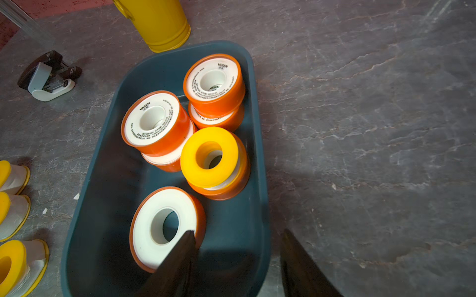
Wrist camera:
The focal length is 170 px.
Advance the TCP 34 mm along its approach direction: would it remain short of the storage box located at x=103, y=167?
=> Yes
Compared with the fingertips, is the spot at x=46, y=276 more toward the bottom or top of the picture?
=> Bottom
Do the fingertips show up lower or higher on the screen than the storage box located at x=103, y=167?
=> Lower
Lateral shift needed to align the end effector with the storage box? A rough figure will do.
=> 133 mm left
